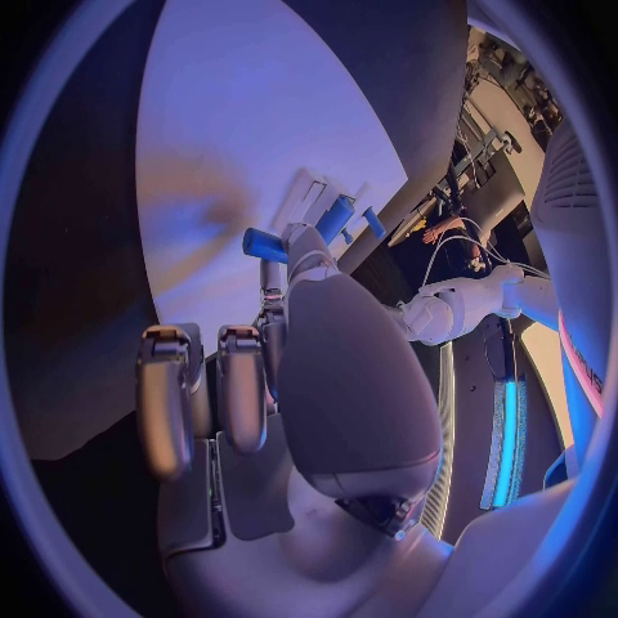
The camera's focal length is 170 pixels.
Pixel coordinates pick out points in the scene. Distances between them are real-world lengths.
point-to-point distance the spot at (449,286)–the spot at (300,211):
14.2 inches
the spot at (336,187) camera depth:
5.4 inches
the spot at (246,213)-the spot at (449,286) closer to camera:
the spot at (246,213)
